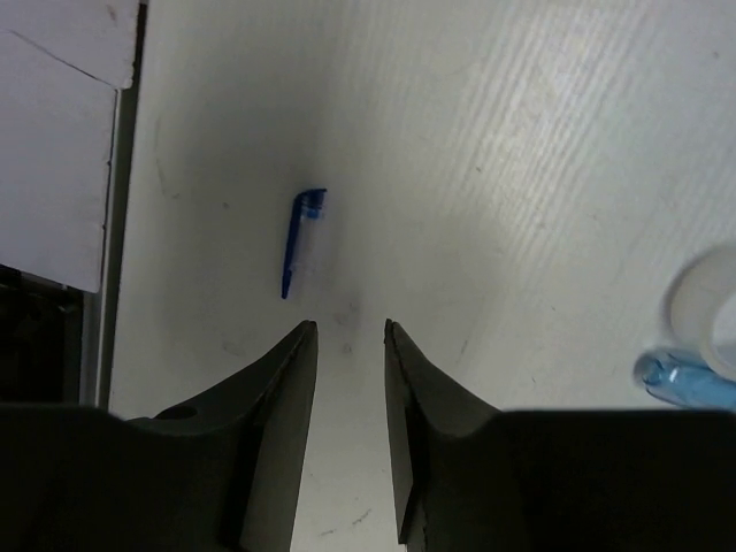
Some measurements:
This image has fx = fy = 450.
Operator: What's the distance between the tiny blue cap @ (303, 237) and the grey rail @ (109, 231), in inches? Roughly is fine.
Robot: Looks like 3 in.
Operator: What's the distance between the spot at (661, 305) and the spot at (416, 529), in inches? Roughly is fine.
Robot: Looks like 6 in.
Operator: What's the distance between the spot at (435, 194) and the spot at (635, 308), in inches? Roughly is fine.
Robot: Looks like 4 in.
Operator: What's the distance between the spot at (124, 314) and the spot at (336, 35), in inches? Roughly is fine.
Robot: Looks like 6 in.
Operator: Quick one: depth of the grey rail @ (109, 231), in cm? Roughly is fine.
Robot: Estimated at 19 cm.
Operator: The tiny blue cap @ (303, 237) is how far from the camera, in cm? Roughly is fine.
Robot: About 19 cm from the camera.
